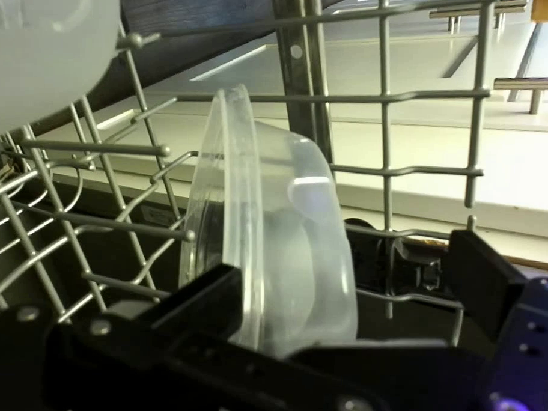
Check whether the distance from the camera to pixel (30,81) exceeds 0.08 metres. Yes.
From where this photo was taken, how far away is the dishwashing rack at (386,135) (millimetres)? 247 millimetres.
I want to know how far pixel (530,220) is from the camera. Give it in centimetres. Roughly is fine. 32 centimetres.
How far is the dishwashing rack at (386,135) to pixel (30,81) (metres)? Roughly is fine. 0.19 metres.
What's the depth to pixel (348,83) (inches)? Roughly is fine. 24 inches.
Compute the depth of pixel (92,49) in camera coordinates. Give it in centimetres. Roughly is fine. 13 centimetres.
